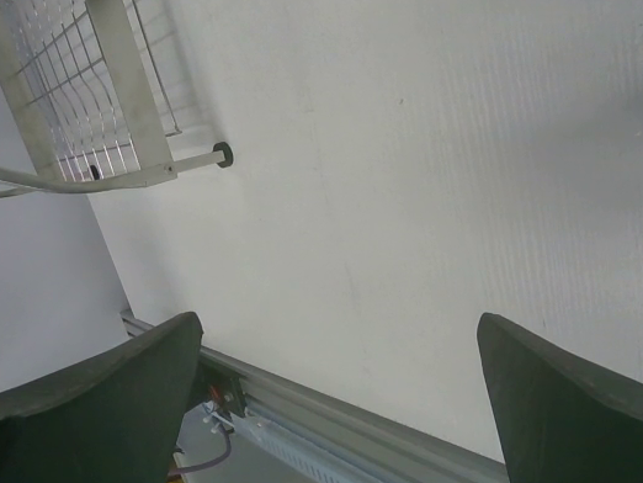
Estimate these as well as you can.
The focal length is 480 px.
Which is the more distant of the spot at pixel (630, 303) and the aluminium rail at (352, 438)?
The aluminium rail at (352, 438), by depth.

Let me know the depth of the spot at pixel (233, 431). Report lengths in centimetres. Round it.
About 71 centimetres from the camera.

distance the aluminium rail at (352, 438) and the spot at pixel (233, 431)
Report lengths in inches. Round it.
12 inches or so.

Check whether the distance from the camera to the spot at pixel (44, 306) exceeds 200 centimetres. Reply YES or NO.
NO.

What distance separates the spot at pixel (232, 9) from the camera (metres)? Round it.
It's roughly 0.38 metres from the lens.

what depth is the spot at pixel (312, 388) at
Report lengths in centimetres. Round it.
49 centimetres from the camera.

